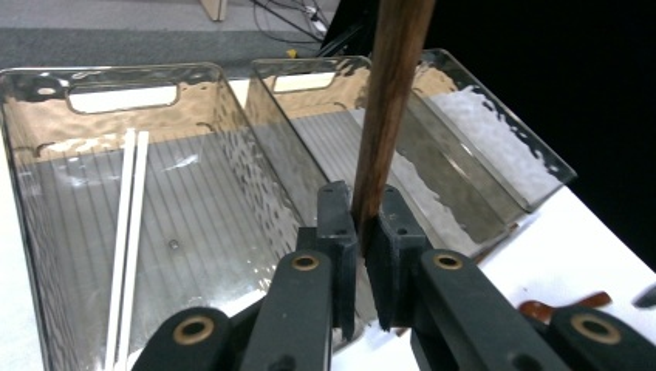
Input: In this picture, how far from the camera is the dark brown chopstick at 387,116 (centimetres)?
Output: 6.7 cm from the camera.
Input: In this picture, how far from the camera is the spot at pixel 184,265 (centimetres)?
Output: 26.5 cm from the camera.
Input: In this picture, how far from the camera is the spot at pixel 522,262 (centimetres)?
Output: 41.0 cm from the camera.
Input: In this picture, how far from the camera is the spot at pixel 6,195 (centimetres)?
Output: 25.0 cm from the camera.
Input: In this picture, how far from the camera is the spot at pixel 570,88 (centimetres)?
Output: 72.9 cm from the camera.
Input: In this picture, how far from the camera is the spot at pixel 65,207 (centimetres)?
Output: 25.9 cm from the camera.
